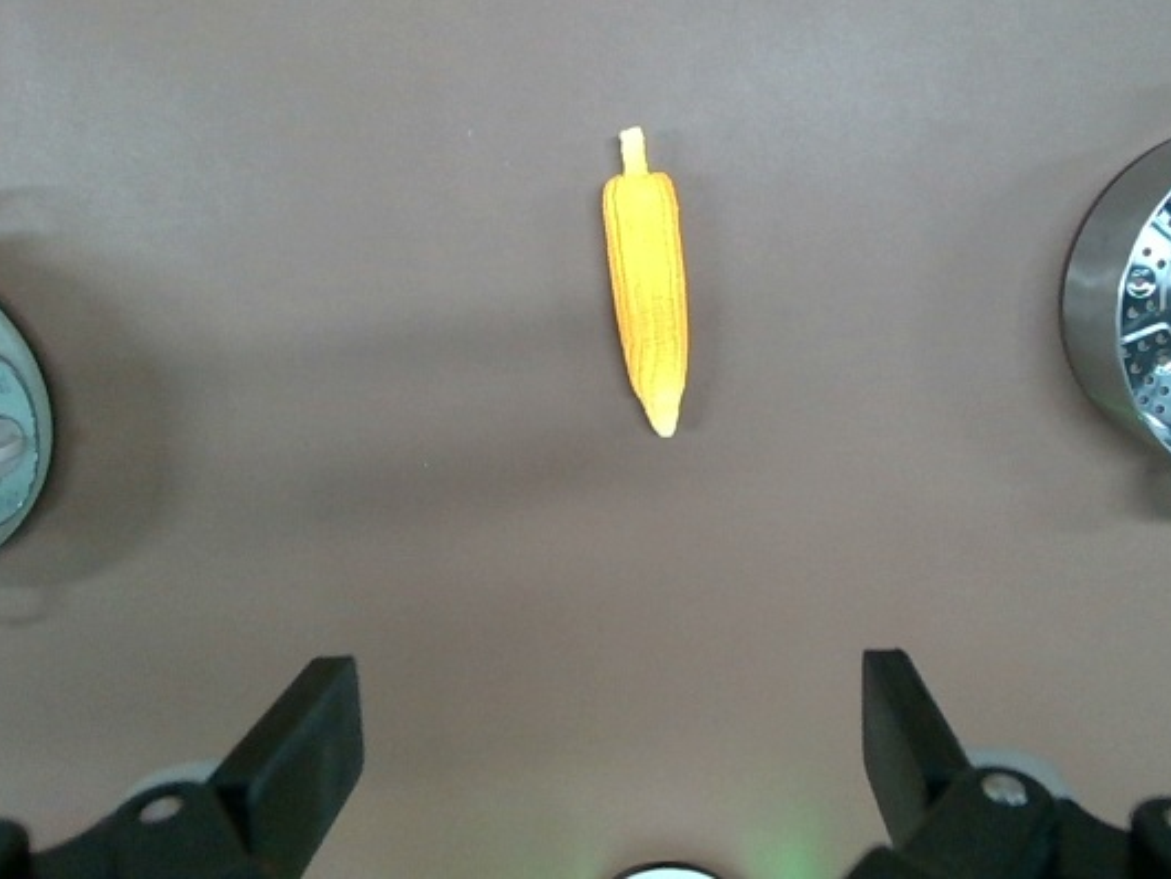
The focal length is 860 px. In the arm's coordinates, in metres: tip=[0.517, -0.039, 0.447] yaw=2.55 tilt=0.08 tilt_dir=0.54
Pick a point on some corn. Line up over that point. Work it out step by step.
Corn: at (637, 199)
Going straight down, the gripper lands at: (668, 327)
Offset right in the picture ~ -0.019 m
Offset up in the picture ~ 0.082 m
Picture right, in the arm's axes = (cos(yaw), sin(yaw)) = (cos(2.55), sin(2.55)) = (-0.830, 0.558)
Picture up, in the arm's axes = (-sin(yaw), cos(yaw)) = (-0.558, -0.830)
Move = offset right * picture right + offset up * picture up = -0.019 * (-0.830, 0.558) + 0.082 * (-0.558, -0.830) = (-0.030, -0.079) m
Goal = tip + move = (0.517, -0.039) + (-0.030, -0.079) = (0.487, -0.118) m
Distance to move = sqrt((-0.030)**2 + (-0.079)**2) = 0.085 m
Lined up before the move (within 0.02 m)? 0.085 >= 0.02, so no
